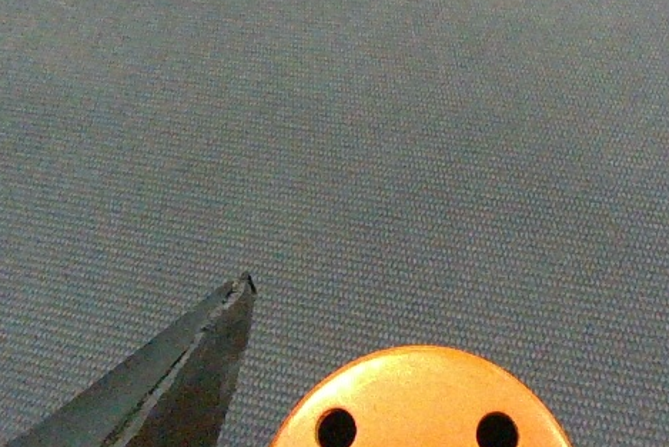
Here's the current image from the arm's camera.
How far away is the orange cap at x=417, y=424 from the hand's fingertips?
2.7 cm
